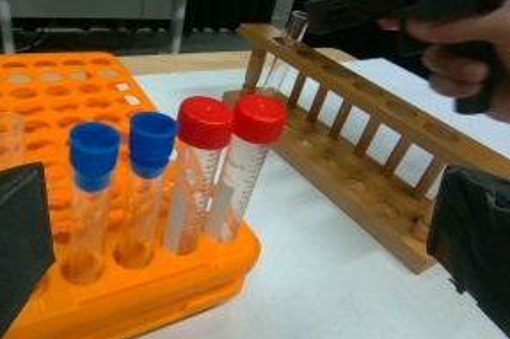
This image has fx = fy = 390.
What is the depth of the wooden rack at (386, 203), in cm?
29.4
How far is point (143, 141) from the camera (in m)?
0.13
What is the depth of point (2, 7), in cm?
145.8
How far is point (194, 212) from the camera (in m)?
0.16
